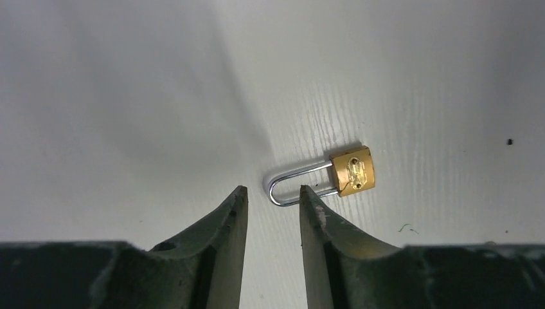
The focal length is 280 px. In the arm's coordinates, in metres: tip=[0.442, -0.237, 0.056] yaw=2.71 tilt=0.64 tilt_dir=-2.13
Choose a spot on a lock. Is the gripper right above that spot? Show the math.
Lock: pixel (351, 162)
Going straight down, the gripper lands at: (268, 168)
Offset right in the picture ≈ 0.054 m
Offset up in the picture ≈ 0.004 m
Picture right, in the arm's axes = (cos(yaw), sin(yaw)) = (cos(2.71), sin(2.71)) = (-0.908, 0.418)
Picture up, in the arm's axes = (-sin(yaw), cos(yaw)) = (-0.418, -0.908)
Move = offset right × picture right + offset up × picture up = 0.054 × (-0.908, 0.418) + 0.004 × (-0.418, -0.908) = (-0.051, 0.019) m
New position = tip + move = (0.442, -0.237) + (-0.051, 0.019) = (0.391, -0.218) m
Distance to move = √((-0.051)² + 0.019²) = 0.054 m
Lined up (within 0.02 m)? 0.054 ≥ 0.02, so no
